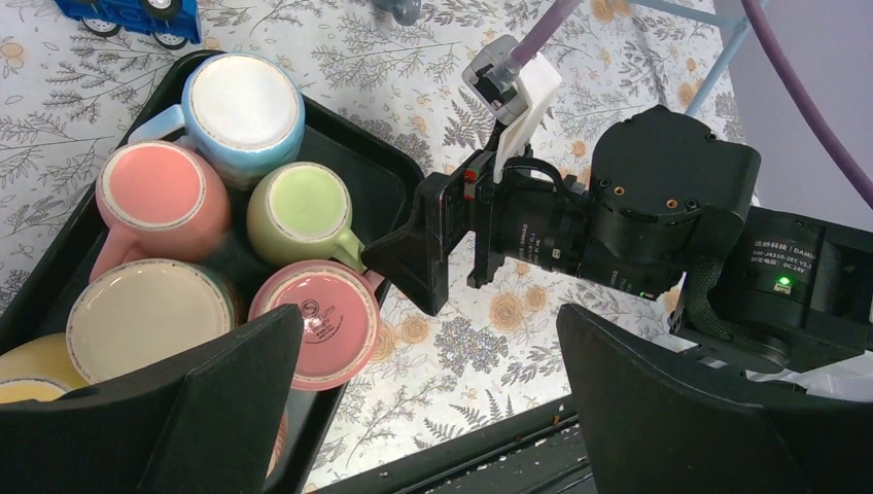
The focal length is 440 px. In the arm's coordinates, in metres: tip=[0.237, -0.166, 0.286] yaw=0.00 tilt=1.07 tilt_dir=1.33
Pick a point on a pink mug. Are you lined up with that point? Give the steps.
Pink mug: at (332, 293)
Going straight down, the gripper lands at: (335, 311)
Error right in the picture ≈ -0.003 m
Error up in the picture ≈ 0.012 m
Picture right, in the arm's axes = (cos(yaw), sin(yaw)) = (cos(0.00), sin(0.00)) = (1.000, 0.000)
Picture up, in the arm's axes = (-sin(yaw), cos(yaw)) = (0.000, 1.000)
Move = error right * picture right + error up * picture up = -0.003 * (1.000, 0.000) + 0.012 * (0.000, 1.000) = (-0.003, 0.012) m
Goal = tip + move = (0.237, -0.166) + (-0.003, 0.012) = (0.234, -0.154) m
Distance to move = sqrt((-0.003)^2 + 0.012^2) = 0.012 m
Lined up (within 0.02 m)? 0.012 < 0.02, so yes
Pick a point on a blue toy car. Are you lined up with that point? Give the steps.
Blue toy car: at (165, 20)
Going straight down, the gripper lands at: (335, 311)
Error right in the picture ≈ -0.126 m
Error up in the picture ≈ 0.219 m
Picture right, in the arm's axes = (cos(yaw), sin(yaw)) = (cos(0.00), sin(0.00)) = (1.000, 0.000)
Picture up, in the arm's axes = (-sin(yaw), cos(yaw)) = (0.000, 1.000)
Move = error right * picture right + error up * picture up = -0.126 * (1.000, 0.000) + 0.219 * (0.000, 1.000) = (-0.126, 0.219) m
Goal = tip + move = (0.237, -0.166) + (-0.126, 0.219) = (0.111, 0.053) m
Distance to move = sqrt((-0.126)^2 + 0.219^2) = 0.253 m
Lined up (within 0.02 m)? 0.253 >= 0.02, so no
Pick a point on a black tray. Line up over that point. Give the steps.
Black tray: at (380, 172)
Going straight down, the gripper lands at: (335, 311)
Error right in the picture ≈ 0.061 m
Error up in the picture ≈ 0.139 m
Picture right, in the arm's axes = (cos(yaw), sin(yaw)) = (cos(0.00), sin(0.00)) = (1.000, 0.000)
Picture up, in the arm's axes = (-sin(yaw), cos(yaw)) = (0.000, 1.000)
Move = error right * picture right + error up * picture up = 0.061 * (1.000, 0.000) + 0.139 * (0.000, 1.000) = (0.061, 0.139) m
Goal = tip + move = (0.237, -0.166) + (0.061, 0.139) = (0.298, -0.027) m
Distance to move = sqrt(0.061^2 + 0.139^2) = 0.152 m
Lined up before the move (within 0.02 m)? 0.152 >= 0.02, so no
